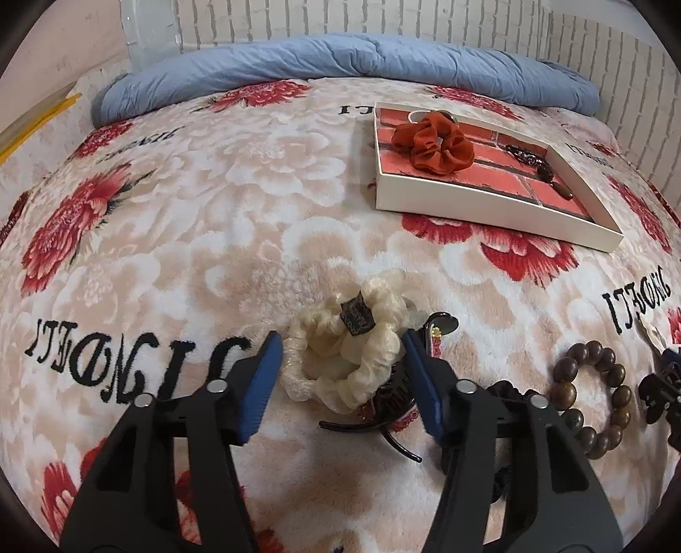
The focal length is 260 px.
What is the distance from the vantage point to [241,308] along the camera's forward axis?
6.17 inches

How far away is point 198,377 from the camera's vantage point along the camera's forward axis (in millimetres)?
126

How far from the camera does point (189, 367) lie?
129 millimetres

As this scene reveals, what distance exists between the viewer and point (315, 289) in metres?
0.168

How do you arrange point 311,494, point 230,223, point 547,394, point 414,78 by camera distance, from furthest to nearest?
point 414,78
point 230,223
point 547,394
point 311,494

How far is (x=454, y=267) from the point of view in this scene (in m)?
0.183

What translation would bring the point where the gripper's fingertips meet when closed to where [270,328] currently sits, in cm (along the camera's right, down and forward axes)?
(-4.1, -0.1, 1.9)

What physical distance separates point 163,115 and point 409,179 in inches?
27.84

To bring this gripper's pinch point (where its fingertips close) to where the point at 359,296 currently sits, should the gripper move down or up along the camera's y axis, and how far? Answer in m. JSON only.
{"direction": "up", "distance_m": 0.022}

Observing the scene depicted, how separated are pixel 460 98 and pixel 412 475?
30.80 inches

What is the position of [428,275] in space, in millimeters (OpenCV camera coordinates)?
(61, 3, 178)

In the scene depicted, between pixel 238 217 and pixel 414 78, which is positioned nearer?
pixel 238 217

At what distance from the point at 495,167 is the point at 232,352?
35.8cm

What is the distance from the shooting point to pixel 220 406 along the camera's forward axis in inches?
2.61

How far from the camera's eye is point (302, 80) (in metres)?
0.598

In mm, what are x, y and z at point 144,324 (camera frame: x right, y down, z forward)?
(-135, 37, 142)

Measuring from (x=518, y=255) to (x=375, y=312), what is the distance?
16.0 cm

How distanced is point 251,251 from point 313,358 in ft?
0.325

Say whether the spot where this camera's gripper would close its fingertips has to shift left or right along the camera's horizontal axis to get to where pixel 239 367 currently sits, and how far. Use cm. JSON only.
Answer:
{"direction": "left", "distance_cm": 3.7}

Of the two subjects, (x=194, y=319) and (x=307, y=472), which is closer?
(x=307, y=472)

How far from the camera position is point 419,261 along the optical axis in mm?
185

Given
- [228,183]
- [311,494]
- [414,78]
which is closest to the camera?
[311,494]

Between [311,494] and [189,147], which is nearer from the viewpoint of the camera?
[311,494]

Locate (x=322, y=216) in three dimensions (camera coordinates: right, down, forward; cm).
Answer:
(-1.5, -4.4, 21.2)

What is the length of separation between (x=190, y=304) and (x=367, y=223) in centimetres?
14.7

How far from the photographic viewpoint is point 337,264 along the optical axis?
18.1cm

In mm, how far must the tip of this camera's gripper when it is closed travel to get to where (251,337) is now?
54
